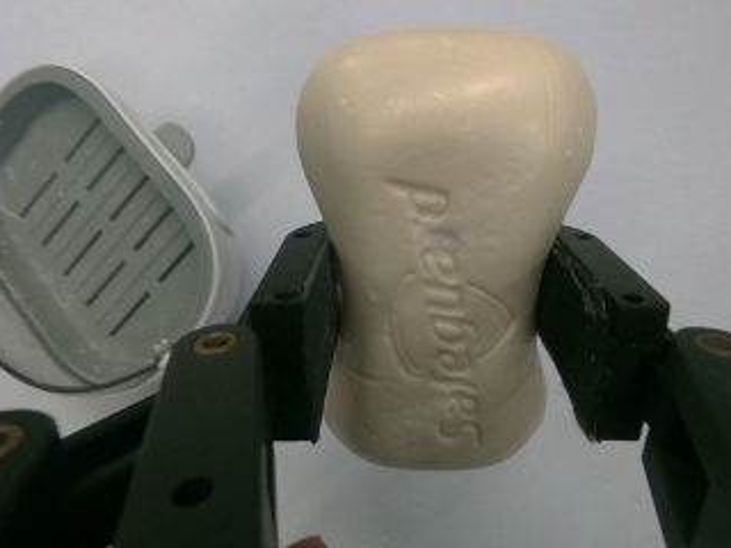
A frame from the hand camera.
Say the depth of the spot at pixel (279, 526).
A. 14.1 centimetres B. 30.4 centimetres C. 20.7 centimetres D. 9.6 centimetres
C
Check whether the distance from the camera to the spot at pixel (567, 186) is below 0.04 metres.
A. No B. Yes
A
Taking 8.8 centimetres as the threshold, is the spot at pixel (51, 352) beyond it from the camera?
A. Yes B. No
A
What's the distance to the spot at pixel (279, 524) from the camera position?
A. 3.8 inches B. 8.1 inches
B
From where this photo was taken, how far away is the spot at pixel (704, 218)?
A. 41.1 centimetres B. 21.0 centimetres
B
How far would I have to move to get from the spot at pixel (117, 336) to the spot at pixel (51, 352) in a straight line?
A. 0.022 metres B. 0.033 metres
A
